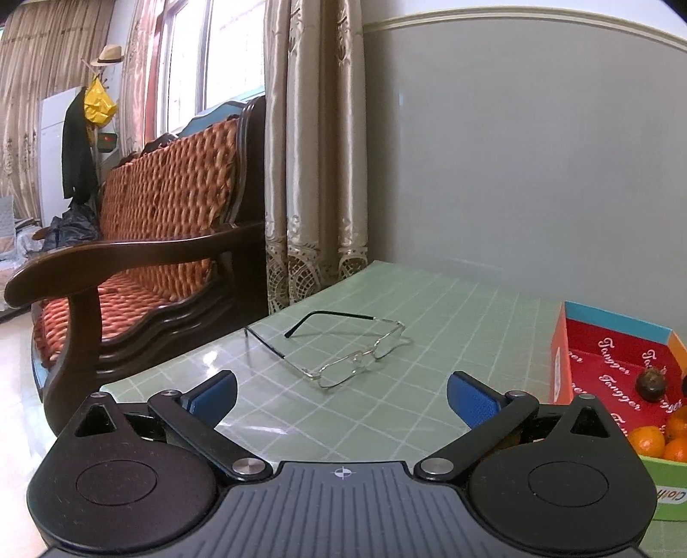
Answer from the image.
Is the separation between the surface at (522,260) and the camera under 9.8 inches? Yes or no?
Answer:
no
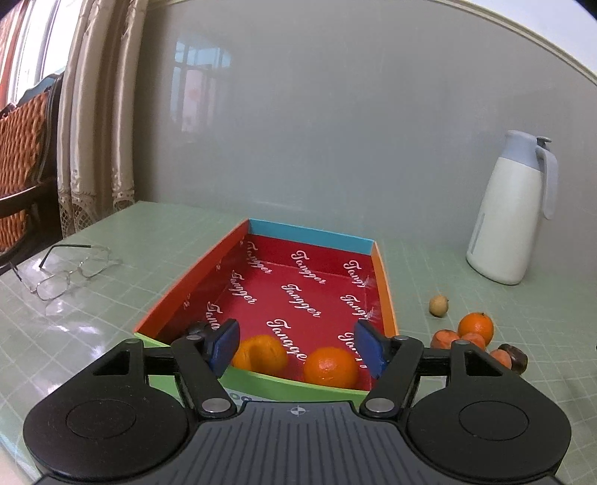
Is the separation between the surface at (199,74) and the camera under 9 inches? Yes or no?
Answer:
no
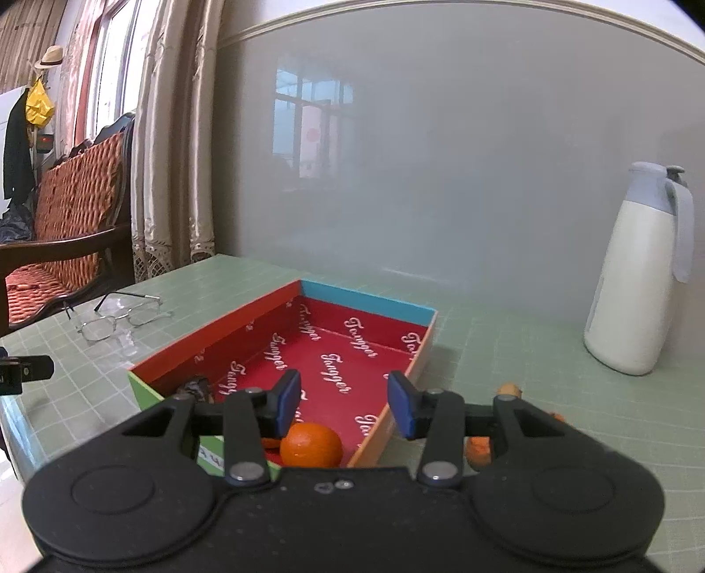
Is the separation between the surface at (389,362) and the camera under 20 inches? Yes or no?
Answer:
yes
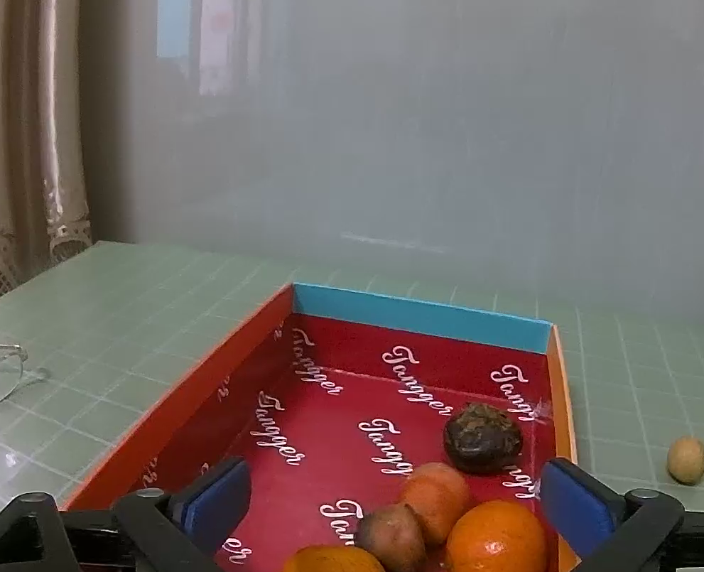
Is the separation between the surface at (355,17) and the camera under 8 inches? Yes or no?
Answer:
no
